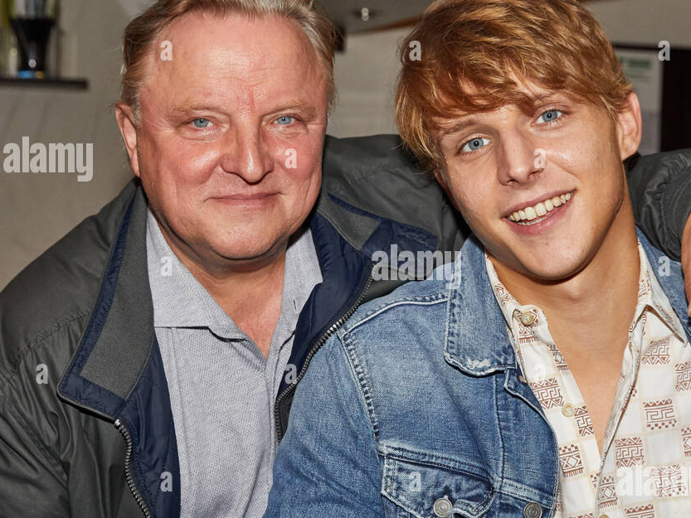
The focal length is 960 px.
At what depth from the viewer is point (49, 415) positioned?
1.25 meters

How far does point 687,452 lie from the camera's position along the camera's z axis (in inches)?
44.4

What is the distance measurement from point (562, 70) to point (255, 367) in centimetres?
58

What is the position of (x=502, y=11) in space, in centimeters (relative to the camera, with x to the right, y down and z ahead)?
(19, -30, 117)

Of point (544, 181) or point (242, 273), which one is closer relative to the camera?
point (544, 181)

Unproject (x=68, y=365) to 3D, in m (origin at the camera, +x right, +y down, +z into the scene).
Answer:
(-0.35, 0.13, 1.23)

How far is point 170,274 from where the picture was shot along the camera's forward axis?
135 centimetres

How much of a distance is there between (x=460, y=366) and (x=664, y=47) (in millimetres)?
2098

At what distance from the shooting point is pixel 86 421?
1.25 meters

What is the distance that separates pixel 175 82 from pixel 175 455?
484 mm

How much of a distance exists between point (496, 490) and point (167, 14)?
0.75 m

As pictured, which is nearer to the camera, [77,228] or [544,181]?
[544,181]

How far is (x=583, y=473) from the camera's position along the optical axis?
1.12m

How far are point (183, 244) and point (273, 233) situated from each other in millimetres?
147

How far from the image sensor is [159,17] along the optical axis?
132cm

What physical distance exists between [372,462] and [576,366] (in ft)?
0.92

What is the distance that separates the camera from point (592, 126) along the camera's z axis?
3.71ft

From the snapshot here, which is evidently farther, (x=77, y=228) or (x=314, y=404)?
(x=77, y=228)

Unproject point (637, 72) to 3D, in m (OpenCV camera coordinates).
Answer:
(0.99, -0.64, 3.25)

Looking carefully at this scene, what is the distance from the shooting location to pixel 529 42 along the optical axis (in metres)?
1.14

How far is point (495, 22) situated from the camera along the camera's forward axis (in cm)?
116
